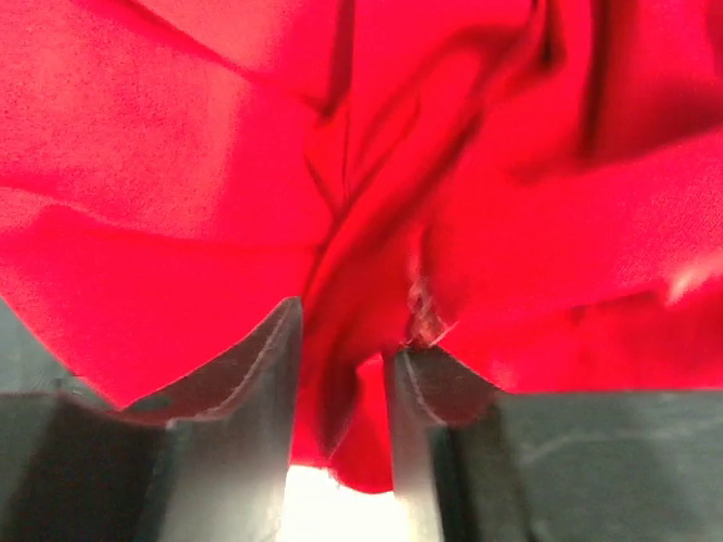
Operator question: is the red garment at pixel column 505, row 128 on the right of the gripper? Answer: Yes
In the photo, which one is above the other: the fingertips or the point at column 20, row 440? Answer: The fingertips
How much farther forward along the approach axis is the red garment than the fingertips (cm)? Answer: ~3.9 cm
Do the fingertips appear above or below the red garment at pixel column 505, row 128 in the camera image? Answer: Below
